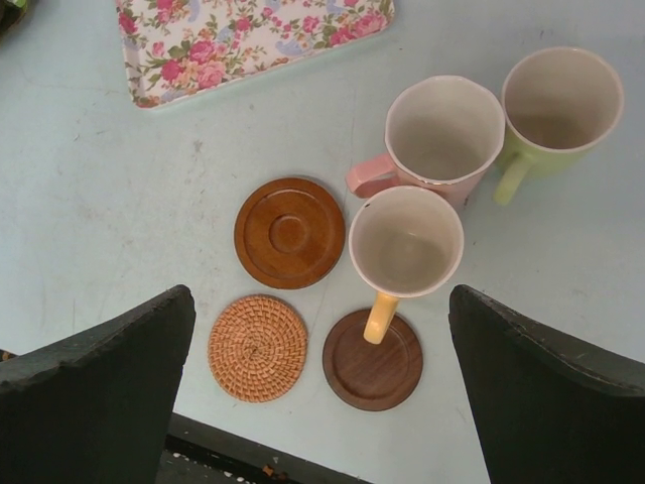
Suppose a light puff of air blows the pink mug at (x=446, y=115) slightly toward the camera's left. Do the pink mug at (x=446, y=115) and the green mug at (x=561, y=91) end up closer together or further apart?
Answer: Further apart
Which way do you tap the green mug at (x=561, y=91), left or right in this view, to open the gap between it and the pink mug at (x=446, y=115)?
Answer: Right
